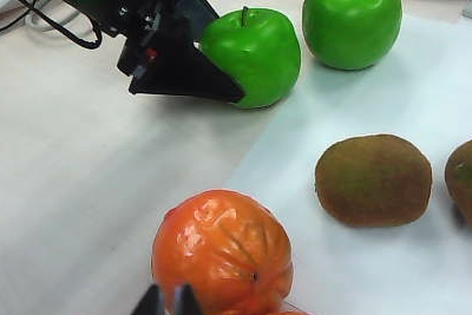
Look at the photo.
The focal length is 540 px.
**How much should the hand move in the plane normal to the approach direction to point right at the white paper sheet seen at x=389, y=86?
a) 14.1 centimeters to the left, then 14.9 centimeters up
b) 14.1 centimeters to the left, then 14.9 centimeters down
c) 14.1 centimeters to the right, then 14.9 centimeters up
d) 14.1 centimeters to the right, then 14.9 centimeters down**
d

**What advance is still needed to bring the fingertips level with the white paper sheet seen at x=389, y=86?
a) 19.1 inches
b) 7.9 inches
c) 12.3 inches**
c

